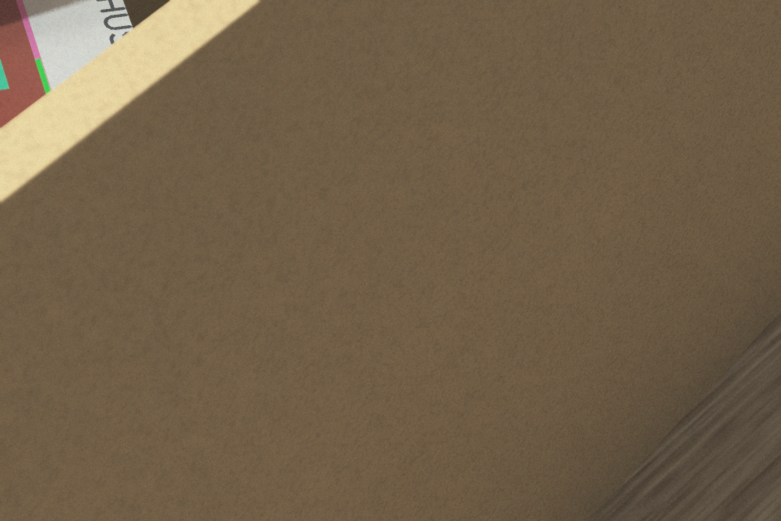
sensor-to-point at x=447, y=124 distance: 31.1 cm
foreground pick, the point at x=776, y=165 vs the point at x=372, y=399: the point at x=372, y=399
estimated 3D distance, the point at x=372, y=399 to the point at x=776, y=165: 14.4 cm
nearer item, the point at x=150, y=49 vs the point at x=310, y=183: the point at x=150, y=49
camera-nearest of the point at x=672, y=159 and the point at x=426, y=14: the point at x=426, y=14
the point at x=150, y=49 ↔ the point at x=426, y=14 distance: 5.4 cm
